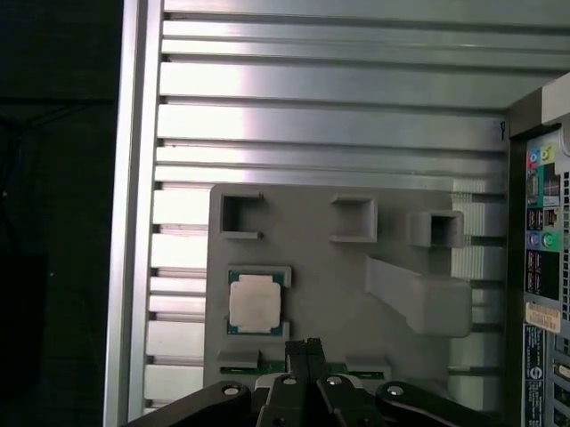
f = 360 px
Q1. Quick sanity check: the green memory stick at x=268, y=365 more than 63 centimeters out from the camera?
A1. No.

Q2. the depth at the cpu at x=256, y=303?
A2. About 29.9 centimeters.

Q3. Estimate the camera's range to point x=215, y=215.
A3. About 31.7 centimeters.

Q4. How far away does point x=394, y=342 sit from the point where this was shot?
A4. About 31.4 centimeters.

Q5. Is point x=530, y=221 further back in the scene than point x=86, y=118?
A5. No.

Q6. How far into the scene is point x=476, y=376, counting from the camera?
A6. About 32.0 centimeters.

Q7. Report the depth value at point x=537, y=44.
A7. About 32.6 centimeters.

